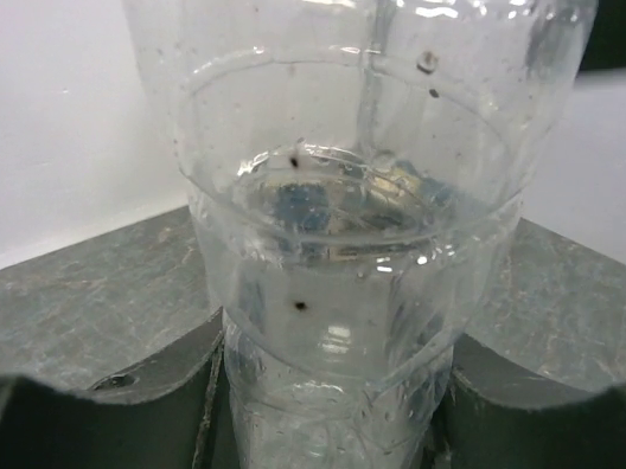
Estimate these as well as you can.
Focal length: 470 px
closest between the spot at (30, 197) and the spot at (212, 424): The spot at (212, 424).
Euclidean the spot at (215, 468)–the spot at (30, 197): 63.9 cm.
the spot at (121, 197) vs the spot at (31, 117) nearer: The spot at (31, 117).
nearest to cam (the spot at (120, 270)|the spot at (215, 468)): The spot at (215, 468).
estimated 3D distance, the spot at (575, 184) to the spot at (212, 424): 79.7 cm.
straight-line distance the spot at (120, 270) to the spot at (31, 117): 21.4 cm.
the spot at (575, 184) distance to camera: 73.5 cm.
